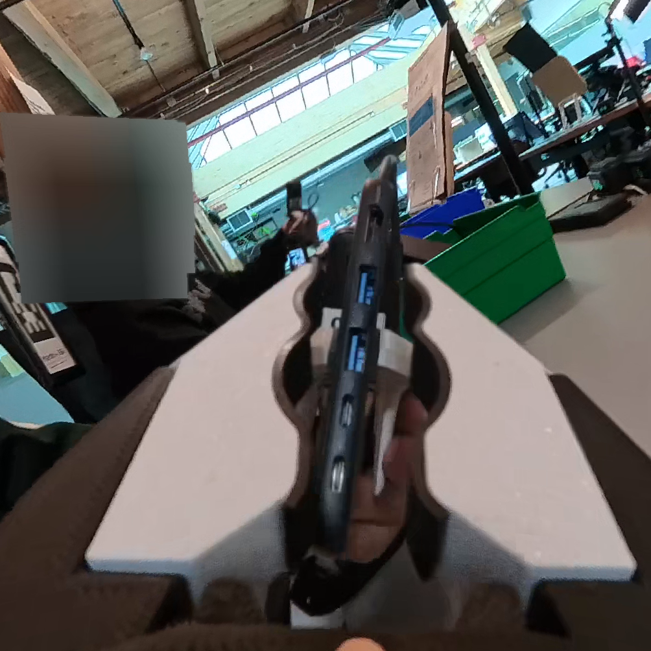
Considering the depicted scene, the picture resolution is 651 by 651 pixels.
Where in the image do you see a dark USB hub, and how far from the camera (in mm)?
(358, 336), 152 mm

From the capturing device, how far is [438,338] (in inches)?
4.00

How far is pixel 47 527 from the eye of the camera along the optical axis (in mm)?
71

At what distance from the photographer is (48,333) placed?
98.6 cm

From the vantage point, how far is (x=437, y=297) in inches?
4.48

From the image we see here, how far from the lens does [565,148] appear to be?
2856 millimetres

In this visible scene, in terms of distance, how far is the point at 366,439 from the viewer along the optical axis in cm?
19.8

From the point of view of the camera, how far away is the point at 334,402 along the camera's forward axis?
0.501 ft
